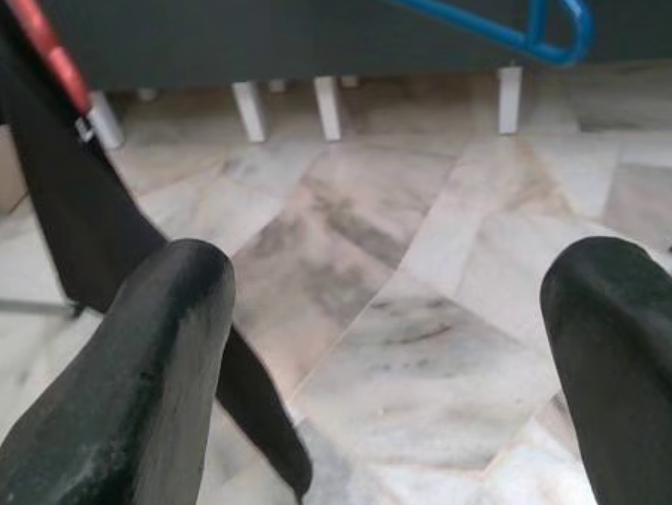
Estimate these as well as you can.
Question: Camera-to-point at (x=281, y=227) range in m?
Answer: about 1.203 m

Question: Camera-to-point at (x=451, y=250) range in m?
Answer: about 1.090 m

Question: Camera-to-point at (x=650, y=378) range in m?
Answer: about 0.072 m

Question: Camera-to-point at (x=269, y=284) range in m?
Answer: about 1.100 m

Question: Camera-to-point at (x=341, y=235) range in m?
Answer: about 1.162 m

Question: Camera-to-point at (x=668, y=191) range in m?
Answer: about 1.109 m

